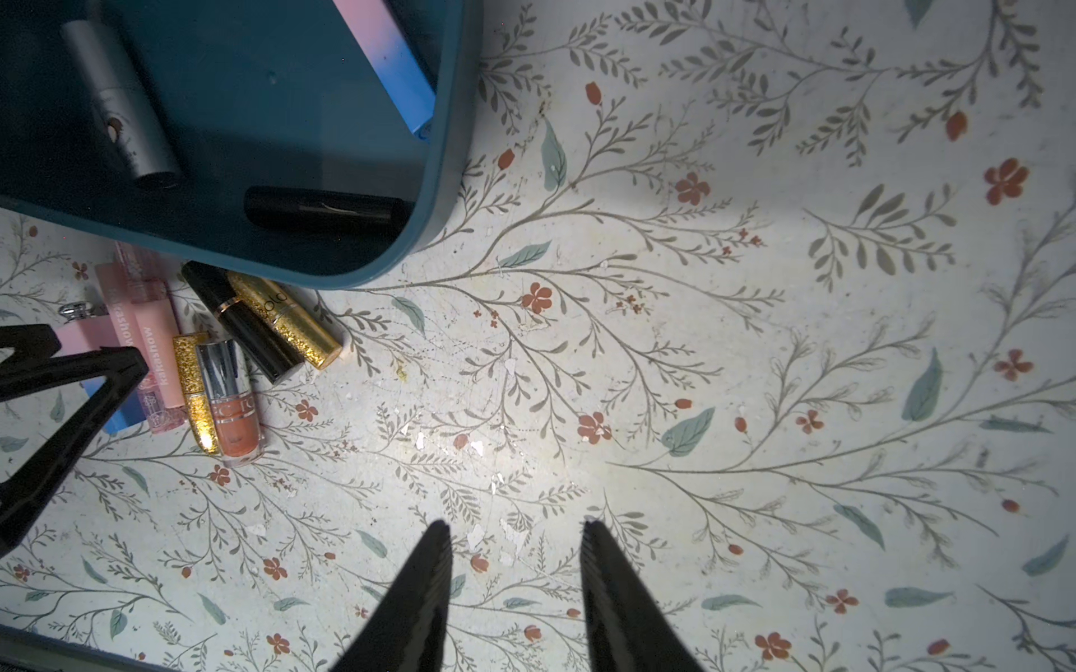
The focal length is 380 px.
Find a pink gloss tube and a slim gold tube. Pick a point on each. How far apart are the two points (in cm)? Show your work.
Pink gloss tube: pixel (166, 418), depth ≈ 24.3 cm
Slim gold tube: pixel (192, 386), depth ≈ 22.9 cm
Gap in the image plane ≈ 3.6 cm
Depth gap = 24.3 − 22.9 = 1.4 cm
Total distance = √(gap in the image plane² + depth gap²) = √(3.6² + 1.4²) = 3.9 cm
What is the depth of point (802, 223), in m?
0.18
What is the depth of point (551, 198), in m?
0.19
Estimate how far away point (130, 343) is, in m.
0.23
